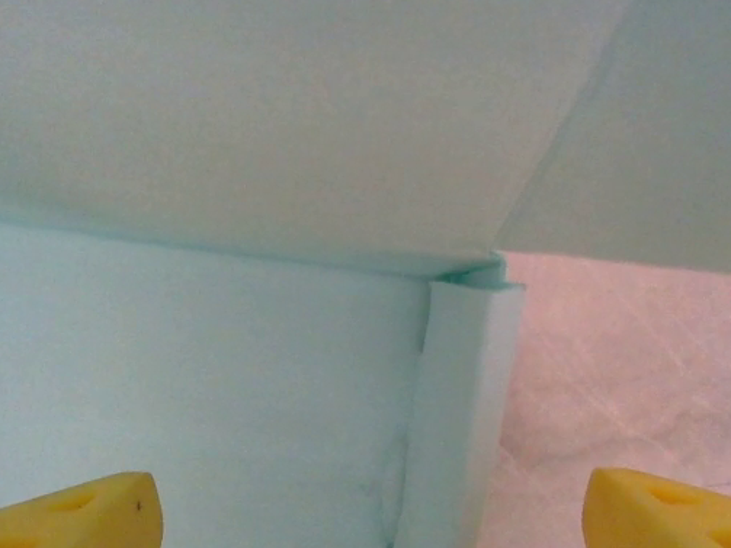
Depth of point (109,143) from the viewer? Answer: Point (109,143) sits about 5 in away.
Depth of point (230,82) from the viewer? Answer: Point (230,82) sits about 5 in away.
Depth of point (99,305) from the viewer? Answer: Point (99,305) sits about 5 in away.
